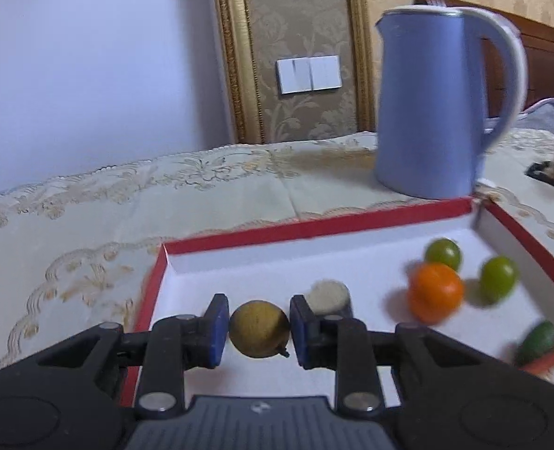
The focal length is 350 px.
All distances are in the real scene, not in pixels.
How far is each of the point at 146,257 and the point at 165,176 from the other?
8.99 inches

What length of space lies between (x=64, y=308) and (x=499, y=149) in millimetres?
679

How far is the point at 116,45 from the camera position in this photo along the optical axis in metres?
0.731

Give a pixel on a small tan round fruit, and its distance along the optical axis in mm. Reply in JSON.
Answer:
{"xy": [259, 329], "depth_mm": 132}

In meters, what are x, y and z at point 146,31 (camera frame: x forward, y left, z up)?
(0.741, 0.326, 0.492)

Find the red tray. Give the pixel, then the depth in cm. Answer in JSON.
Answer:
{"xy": [317, 228], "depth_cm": 30.5}

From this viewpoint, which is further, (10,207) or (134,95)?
(134,95)

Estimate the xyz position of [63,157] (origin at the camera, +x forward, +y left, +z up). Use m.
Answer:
(0.801, 0.574, 0.180)

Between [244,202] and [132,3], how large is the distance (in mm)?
675

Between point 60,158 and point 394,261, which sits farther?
point 60,158

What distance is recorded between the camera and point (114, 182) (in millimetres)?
532

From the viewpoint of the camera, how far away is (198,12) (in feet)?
2.489

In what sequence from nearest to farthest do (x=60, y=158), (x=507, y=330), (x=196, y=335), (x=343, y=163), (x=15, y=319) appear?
(x=196, y=335)
(x=507, y=330)
(x=15, y=319)
(x=343, y=163)
(x=60, y=158)

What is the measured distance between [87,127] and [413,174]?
0.797 m

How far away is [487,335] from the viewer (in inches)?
8.20

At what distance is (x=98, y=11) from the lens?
674mm

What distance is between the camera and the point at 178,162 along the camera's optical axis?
58.4cm

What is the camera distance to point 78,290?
0.960ft

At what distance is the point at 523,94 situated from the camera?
0.296 meters
